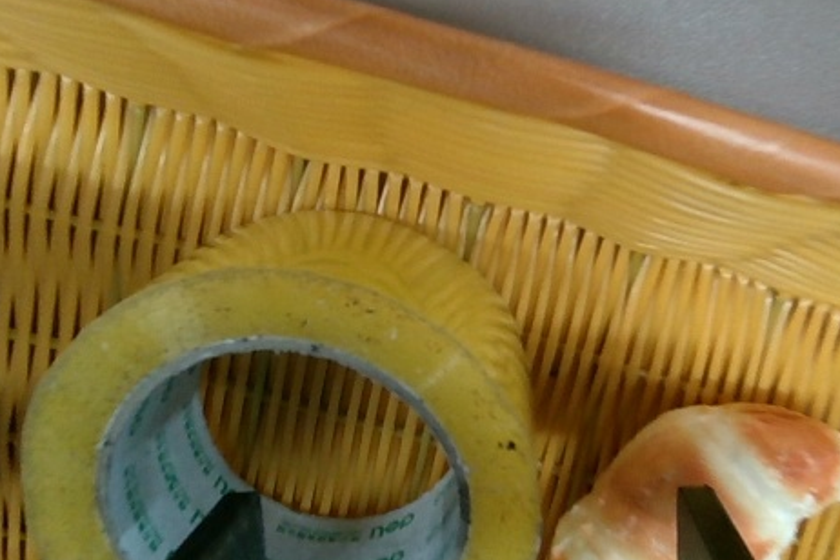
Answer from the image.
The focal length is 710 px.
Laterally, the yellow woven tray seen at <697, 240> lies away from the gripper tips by 52 millimeters right.
